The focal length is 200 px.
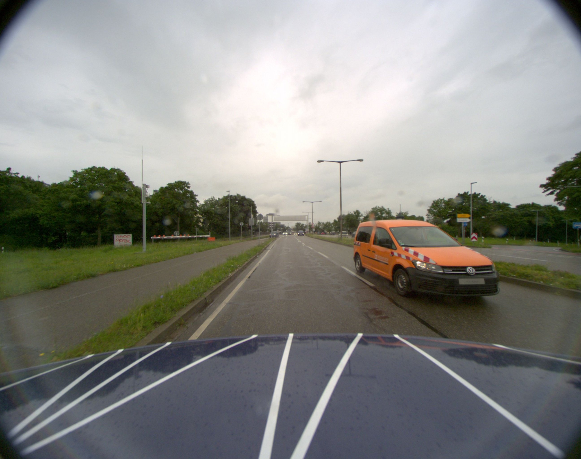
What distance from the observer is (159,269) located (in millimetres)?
8489

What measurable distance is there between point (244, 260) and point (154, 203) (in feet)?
108

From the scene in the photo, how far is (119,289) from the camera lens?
5.65 meters

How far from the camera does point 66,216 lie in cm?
3233

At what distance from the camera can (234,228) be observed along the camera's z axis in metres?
51.5

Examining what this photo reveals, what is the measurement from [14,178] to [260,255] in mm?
39675

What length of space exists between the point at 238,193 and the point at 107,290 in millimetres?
55649

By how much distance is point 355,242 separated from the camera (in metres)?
7.52

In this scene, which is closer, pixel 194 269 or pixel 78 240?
pixel 194 269

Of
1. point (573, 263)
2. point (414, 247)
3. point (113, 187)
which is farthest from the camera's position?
point (113, 187)

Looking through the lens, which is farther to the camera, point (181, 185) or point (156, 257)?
point (181, 185)

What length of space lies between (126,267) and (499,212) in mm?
97624

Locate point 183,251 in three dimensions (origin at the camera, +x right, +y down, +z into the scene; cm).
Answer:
(-810, 149, 1526)

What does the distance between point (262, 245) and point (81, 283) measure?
1345 cm

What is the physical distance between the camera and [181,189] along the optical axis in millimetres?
39403

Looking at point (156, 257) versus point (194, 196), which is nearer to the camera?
point (156, 257)

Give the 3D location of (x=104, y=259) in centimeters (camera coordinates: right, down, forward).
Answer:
(-1187, 173, 1290)

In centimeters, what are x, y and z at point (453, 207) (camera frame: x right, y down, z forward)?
(4545, -672, 5730)

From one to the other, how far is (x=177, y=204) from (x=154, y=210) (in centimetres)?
516

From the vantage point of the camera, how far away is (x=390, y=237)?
7421 mm

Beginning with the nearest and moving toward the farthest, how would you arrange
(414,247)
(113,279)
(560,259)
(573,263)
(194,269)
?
(414,247)
(113,279)
(194,269)
(573,263)
(560,259)

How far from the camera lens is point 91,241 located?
38.0 meters

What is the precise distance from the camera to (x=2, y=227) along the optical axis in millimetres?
29193
